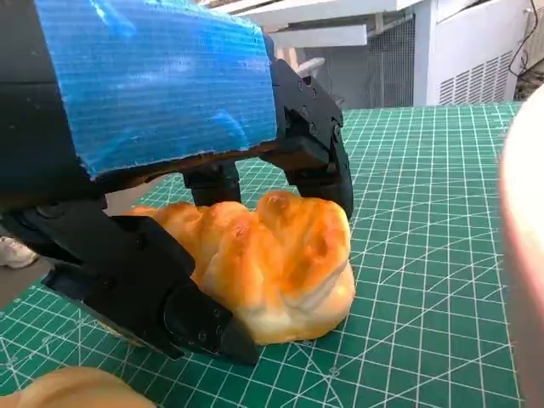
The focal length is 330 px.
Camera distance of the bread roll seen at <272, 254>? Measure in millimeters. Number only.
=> 128
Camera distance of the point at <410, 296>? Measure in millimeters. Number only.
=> 143
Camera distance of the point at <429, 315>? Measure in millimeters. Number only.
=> 133
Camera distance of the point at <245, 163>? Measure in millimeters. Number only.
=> 286
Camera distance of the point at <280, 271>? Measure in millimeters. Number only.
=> 126
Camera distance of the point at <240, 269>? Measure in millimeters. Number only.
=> 122
